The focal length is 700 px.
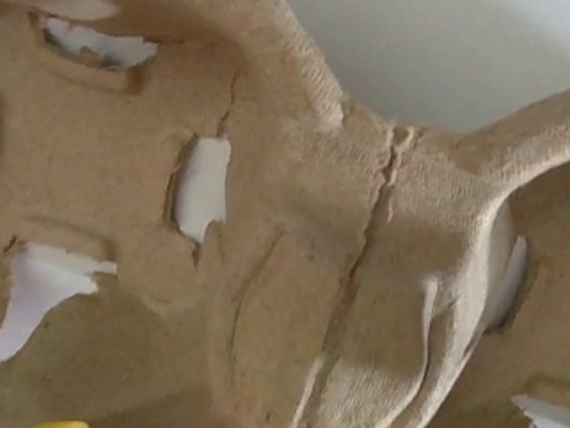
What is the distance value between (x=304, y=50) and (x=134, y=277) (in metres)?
0.069

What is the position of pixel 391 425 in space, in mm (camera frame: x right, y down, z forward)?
(14, 28, 93)

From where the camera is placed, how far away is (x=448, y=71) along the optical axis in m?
0.120

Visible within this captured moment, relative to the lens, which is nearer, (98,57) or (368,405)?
(368,405)

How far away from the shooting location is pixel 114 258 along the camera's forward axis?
0.138 meters

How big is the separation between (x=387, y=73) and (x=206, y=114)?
3.3cm

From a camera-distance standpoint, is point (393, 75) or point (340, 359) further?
point (393, 75)

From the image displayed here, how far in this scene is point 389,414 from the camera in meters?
0.091

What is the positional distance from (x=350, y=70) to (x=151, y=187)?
4.3 centimetres

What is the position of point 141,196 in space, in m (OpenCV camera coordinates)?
(-0.027, -0.003, 0.134)

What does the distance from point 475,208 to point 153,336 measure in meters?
0.068

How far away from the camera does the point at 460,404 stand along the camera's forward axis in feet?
0.431

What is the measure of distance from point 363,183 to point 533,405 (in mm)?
82

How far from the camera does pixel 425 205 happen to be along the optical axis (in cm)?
8.5

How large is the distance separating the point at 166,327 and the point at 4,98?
0.051 m

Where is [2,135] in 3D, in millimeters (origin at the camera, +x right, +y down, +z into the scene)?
(-52, -15, 134)

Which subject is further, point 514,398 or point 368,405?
point 514,398

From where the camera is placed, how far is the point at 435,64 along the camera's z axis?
0.120m

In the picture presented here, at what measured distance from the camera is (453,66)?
12.0 cm

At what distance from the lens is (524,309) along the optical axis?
0.130 meters

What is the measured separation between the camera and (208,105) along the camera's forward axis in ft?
0.407
